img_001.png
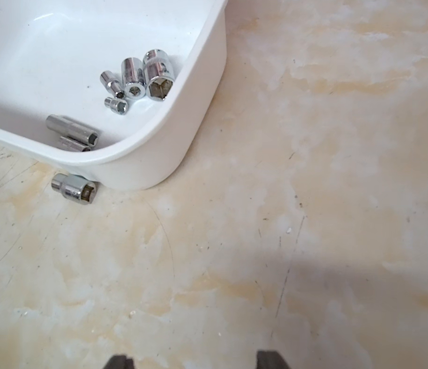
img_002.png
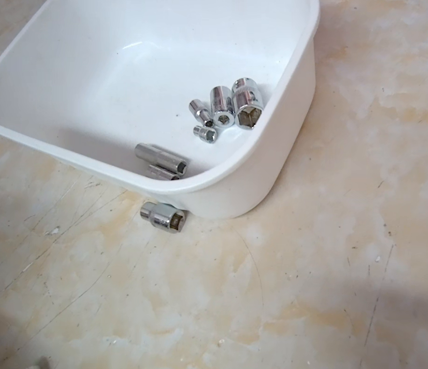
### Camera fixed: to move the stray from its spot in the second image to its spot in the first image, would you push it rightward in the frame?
no

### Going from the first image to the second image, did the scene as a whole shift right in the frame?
yes

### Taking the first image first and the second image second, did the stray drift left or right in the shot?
right

